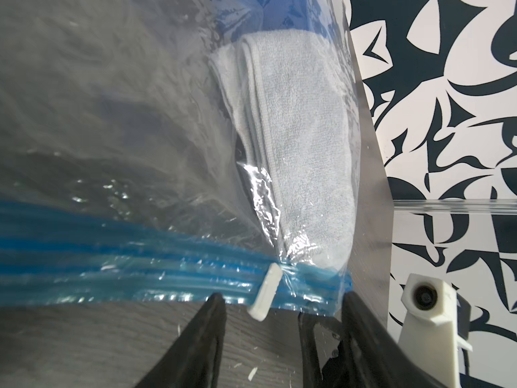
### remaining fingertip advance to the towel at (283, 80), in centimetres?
Around 12.1 cm to go.

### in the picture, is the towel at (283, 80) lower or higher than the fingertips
The towel at (283, 80) is higher in the picture.

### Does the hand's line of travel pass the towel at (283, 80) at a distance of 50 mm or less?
no

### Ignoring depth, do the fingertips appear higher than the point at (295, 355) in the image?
Yes.

